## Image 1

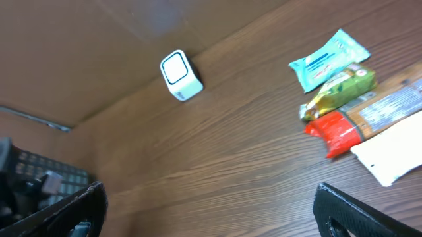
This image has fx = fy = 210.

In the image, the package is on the right.
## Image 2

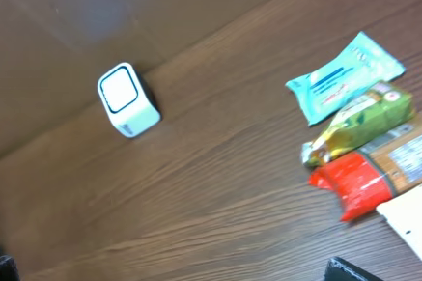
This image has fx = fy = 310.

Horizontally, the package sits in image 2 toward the right.
